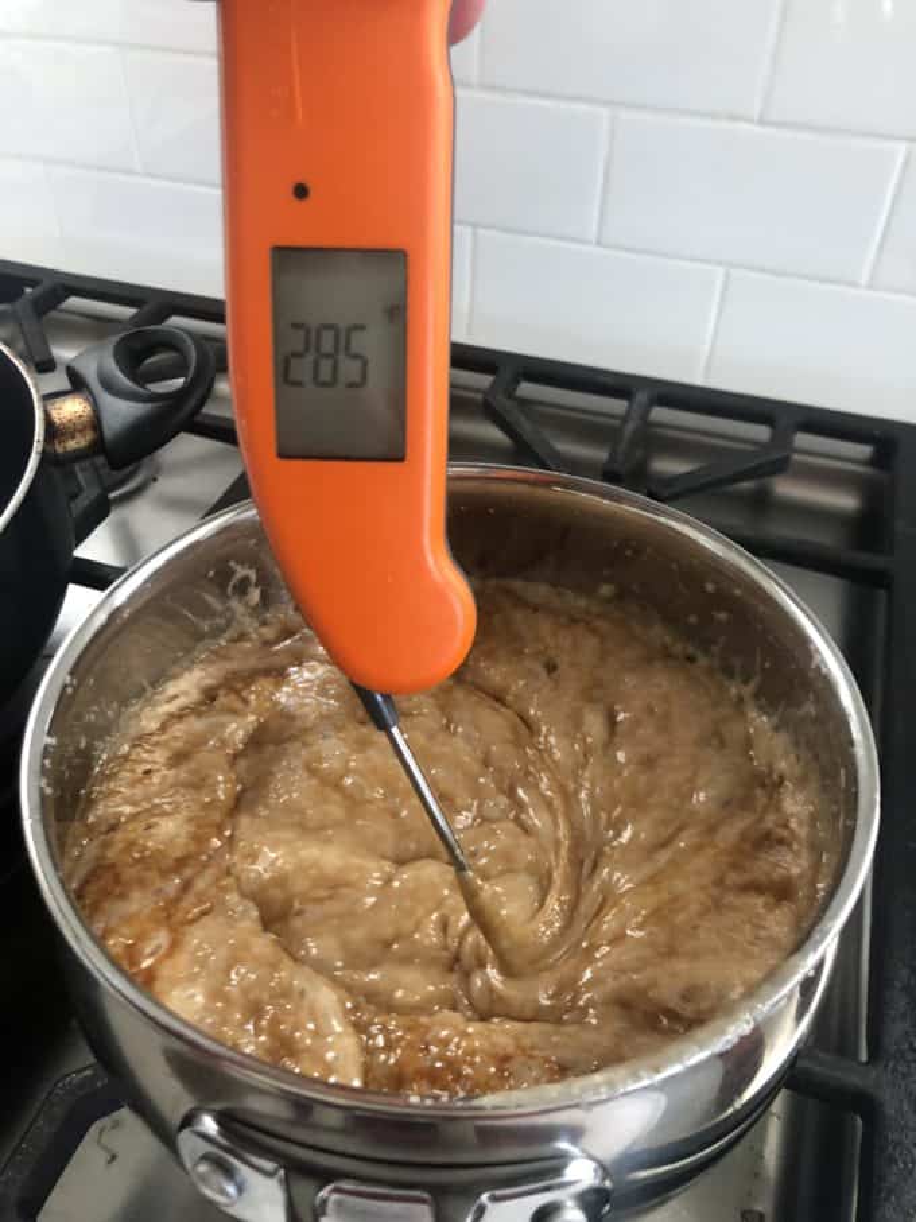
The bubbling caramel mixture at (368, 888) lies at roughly 15 inches from the camera.
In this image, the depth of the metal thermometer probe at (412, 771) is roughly 15 inches.
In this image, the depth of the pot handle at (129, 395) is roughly 17 inches.
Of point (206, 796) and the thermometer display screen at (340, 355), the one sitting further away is point (206, 796).
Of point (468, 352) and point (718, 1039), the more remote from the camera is point (468, 352).
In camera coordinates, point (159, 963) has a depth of 14 inches.
